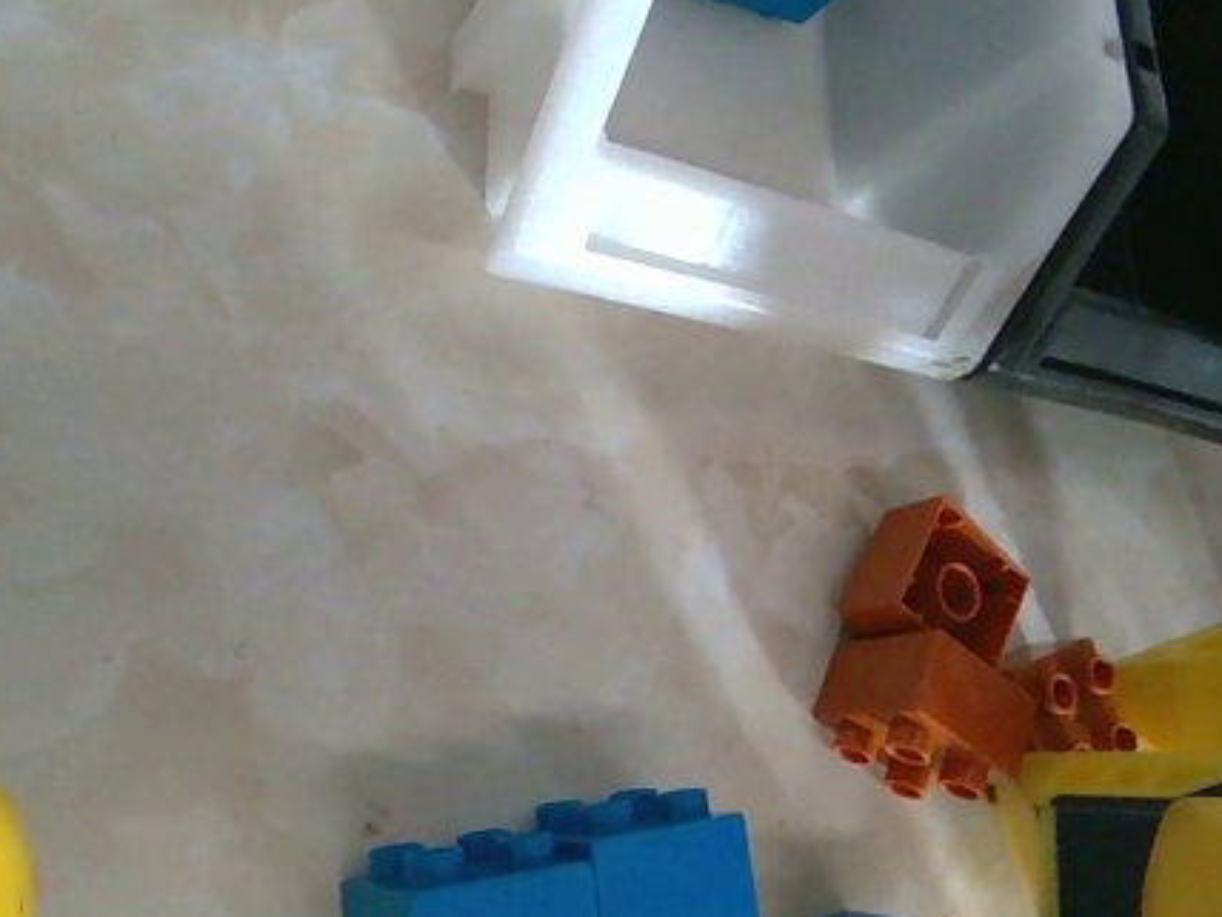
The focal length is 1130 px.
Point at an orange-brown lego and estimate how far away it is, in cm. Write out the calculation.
Pixel: (932, 572)
Edges: (867, 553), (1018, 613)
Span in the image = √((1018 − 867)² + (613 − 553)²) = 162 px
Real span ≈ 3.7 cm
Distance = focal length × real span ÷ span in the image = 1130 × 3.7 ÷ 162 = 25.8 cm
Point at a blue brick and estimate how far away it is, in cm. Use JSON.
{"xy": [672, 861], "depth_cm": 18.7}
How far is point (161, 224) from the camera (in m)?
0.204
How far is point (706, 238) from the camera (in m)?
0.218
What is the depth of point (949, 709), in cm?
22.7
